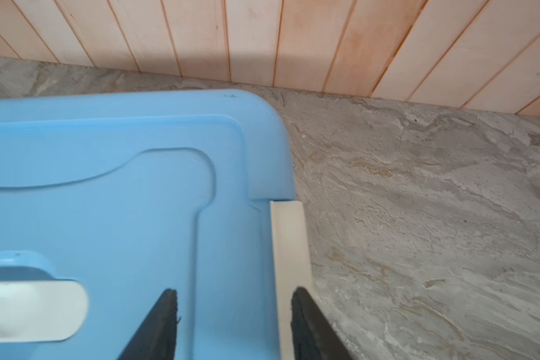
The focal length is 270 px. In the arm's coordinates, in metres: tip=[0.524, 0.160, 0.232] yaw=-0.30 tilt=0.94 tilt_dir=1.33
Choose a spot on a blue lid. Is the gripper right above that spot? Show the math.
Blue lid: at (115, 193)
Where the gripper would land: (236, 301)
Offset right in the image: about -0.068 m
Offset up in the image: about 0.051 m
Image right, in the arm's axes = (cos(yaw), sin(yaw)) = (cos(-0.30), sin(-0.30)) = (0.955, -0.296)
Image up, in the arm's axes = (-sin(yaw), cos(yaw)) = (0.296, 0.955)
Move = offset right * image right + offset up * image up = -0.068 * (0.955, -0.296) + 0.051 * (0.296, 0.955) = (-0.050, 0.069) m
Goal = tip + move = (0.524, 0.160) + (-0.050, 0.069) = (0.474, 0.229) m
Distance to move = sqrt((-0.050)^2 + 0.069^2) = 0.085 m
Lined up (within 0.02 m)? 0.085 >= 0.02, so no
